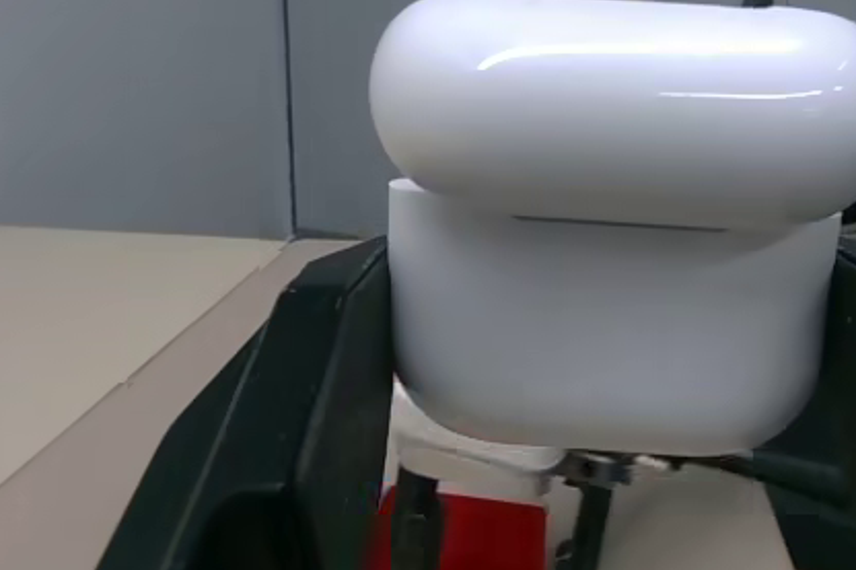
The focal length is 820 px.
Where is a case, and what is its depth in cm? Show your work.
Position in the image: (616, 264)
Opposite edges: (389, 209), (837, 239)
Apparent span = √((837 - 389)² + (239 - 209)²) = 449 px
Physical span ≈ 4.8 cm
Distance = focal length × physical span / apparent span = 820 × 4.8 / 449 = 8.8 cm
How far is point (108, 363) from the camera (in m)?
0.494
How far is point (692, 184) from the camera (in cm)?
7.3
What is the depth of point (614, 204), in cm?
7.6
